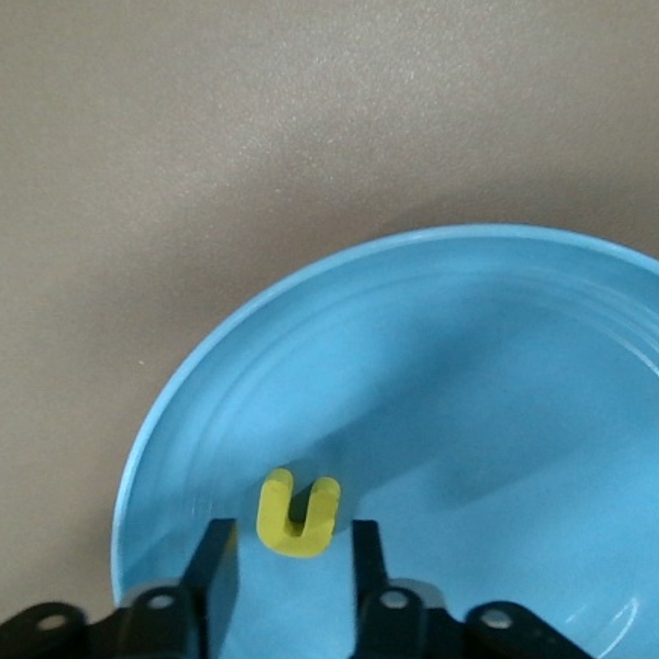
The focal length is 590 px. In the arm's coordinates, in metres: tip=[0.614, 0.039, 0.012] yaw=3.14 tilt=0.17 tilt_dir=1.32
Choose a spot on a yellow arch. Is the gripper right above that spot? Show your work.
Yellow arch: at (296, 543)
Where the gripper would land: (294, 537)
Offset right in the picture ≈ 0.000 m
Offset up in the picture ≈ -0.002 m
Picture right, in the arm's axes = (cos(yaw), sin(yaw)) = (cos(3.14), sin(3.14)) = (-1.000, 0.002)
Picture up, in the arm's axes = (-sin(yaw), cos(yaw)) = (-0.002, -1.000)
Move = offset right × picture right + offset up × picture up = 0.000 × (-1.000, 0.002) + (-0.002) × (-0.002, -1.000) = (0.000, 0.002) m
Target = tip + move = (0.614, 0.039) + (0.000, 0.002) = (0.614, 0.041) m
Length of the move = √(0.000² + 0.002²) = 0.002 m
Lined up (within 0.02 m)? 0.002 < 0.02, so yes
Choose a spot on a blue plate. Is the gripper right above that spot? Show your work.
Blue plate: at (567, 414)
Where the gripper would land: (294, 537)
Offset right in the picture ≈ 0.079 m
Offset up in the picture ≈ 0.034 m
Picture right, in the arm's axes = (cos(yaw), sin(yaw)) = (cos(3.14), sin(3.14)) = (-1.000, 0.002)
Picture up, in the arm's axes = (-sin(yaw), cos(yaw)) = (-0.002, -1.000)
Move = offset right × picture right + offset up × picture up = 0.079 × (-1.000, 0.002) + 0.034 × (-0.002, -1.000) = (-0.079, -0.034) m
Target = tip + move = (0.614, 0.039) + (-0.079, -0.034) = (0.535, 0.005) m
Length of the move = √((-0.079)² + (-0.034)²) = 0.086 m
Lined up (within 0.02 m)? 0.086 ≥ 0.02, so no
